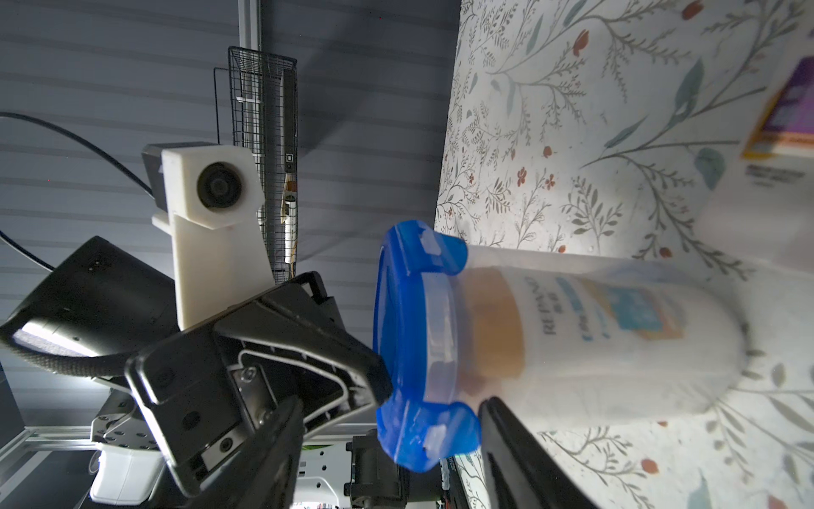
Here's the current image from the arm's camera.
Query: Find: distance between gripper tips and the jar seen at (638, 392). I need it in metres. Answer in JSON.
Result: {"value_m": 0.099}
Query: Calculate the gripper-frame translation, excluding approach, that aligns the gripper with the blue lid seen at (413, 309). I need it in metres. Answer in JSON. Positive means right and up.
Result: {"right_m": 0.006, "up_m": 0.028}
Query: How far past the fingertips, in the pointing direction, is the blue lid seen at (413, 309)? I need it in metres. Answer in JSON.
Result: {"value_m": 0.015}
